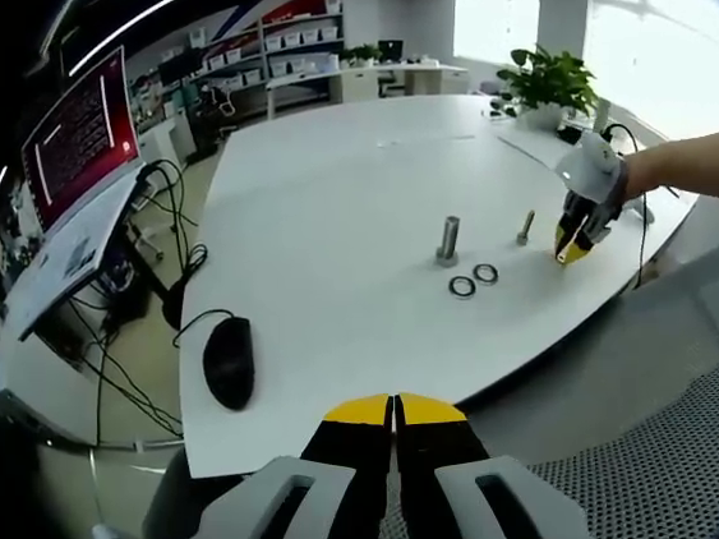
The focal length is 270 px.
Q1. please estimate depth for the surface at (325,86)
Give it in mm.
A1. 3827 mm.

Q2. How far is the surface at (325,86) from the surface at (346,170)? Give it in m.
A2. 4.406 m.

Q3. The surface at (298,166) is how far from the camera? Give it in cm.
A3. 61.4 cm.

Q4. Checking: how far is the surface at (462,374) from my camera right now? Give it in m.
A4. 0.254 m.

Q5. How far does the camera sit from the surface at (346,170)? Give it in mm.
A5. 569 mm.

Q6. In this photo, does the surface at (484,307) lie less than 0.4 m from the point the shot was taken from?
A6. Yes.

